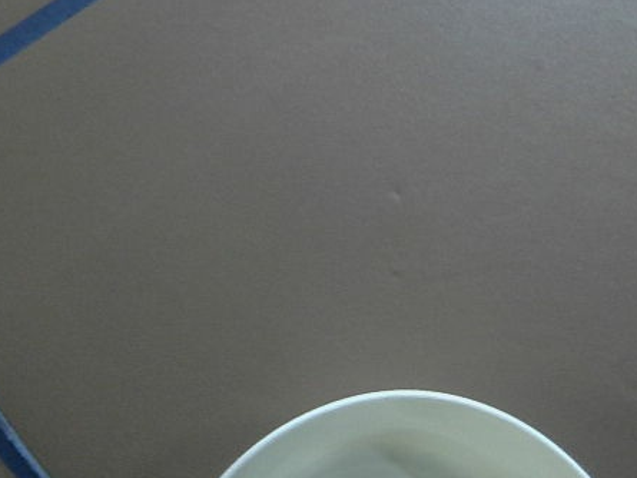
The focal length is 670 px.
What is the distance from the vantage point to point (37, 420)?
20.7cm

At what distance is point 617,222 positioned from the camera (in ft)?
0.78

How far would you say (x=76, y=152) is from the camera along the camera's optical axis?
23.2 centimetres

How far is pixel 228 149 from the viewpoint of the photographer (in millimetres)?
236

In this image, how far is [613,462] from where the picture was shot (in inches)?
8.44

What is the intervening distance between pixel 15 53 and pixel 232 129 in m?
0.08

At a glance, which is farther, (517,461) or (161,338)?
(161,338)

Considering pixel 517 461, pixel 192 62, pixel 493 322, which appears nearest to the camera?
pixel 517 461

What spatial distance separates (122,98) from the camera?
239 millimetres

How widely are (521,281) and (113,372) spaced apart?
13.8 cm

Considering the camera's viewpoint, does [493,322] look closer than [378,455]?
No

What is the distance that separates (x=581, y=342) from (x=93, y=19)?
0.21 meters

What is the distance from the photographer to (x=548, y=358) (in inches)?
8.76

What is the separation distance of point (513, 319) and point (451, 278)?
0.03 metres

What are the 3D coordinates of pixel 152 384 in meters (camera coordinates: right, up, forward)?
(-0.051, -0.045, 0.212)

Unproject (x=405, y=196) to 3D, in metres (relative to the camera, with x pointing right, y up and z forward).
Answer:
(0.031, 0.015, 0.236)

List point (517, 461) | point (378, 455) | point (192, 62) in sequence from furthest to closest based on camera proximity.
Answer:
point (192, 62) > point (378, 455) > point (517, 461)

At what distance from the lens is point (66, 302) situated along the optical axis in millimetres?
217

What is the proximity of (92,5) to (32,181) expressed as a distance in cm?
7.2

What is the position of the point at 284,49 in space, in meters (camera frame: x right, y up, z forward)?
(-0.013, 0.072, 0.249)

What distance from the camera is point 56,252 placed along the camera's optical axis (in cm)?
22.2

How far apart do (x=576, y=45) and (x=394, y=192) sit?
100 mm

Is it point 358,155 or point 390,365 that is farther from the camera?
point 358,155
